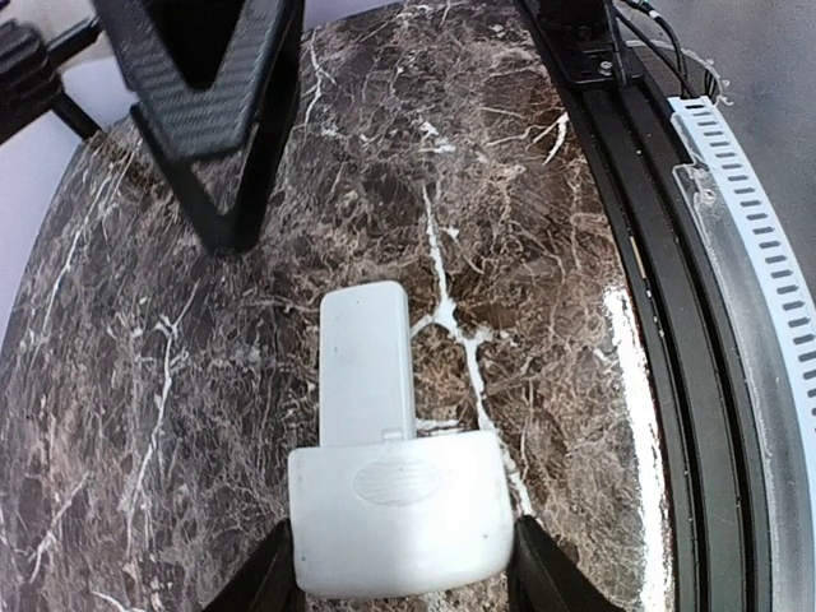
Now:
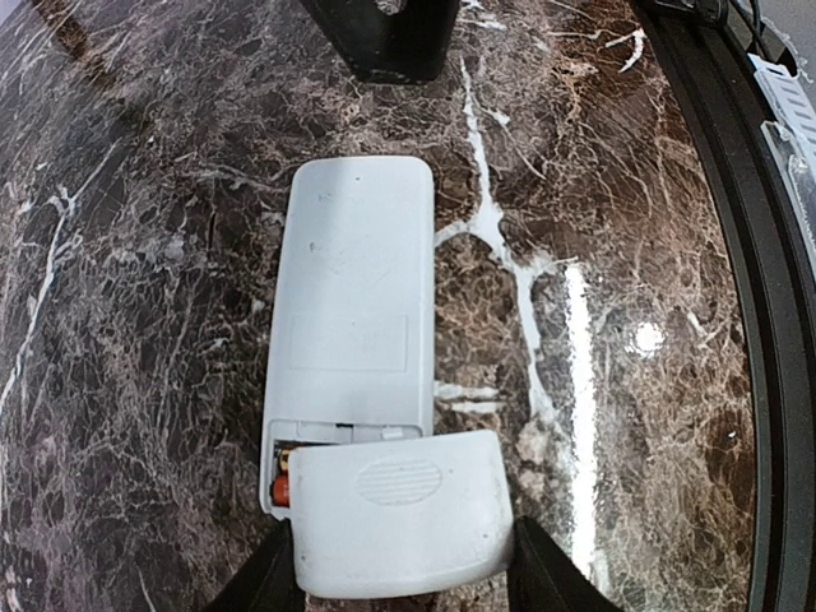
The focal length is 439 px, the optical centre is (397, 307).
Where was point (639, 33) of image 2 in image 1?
[563, 118]
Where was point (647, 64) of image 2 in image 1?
[567, 148]
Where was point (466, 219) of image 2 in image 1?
[431, 314]
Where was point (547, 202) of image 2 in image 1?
[485, 290]
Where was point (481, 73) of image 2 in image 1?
[437, 197]
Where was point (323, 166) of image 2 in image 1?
[336, 296]
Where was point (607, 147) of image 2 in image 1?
[530, 236]
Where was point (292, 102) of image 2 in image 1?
[314, 243]
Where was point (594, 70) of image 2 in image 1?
[523, 170]
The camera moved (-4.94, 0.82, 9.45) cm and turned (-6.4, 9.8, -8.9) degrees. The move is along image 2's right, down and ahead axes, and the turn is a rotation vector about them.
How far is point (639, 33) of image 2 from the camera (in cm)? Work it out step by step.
Same point in image 1: (563, 118)
Lens distortion: too large to triangulate
Depth ≈ 20.3 cm
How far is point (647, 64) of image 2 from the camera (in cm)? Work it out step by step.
Same point in image 1: (567, 148)
Lens distortion: too large to triangulate
Depth ≈ 19.4 cm
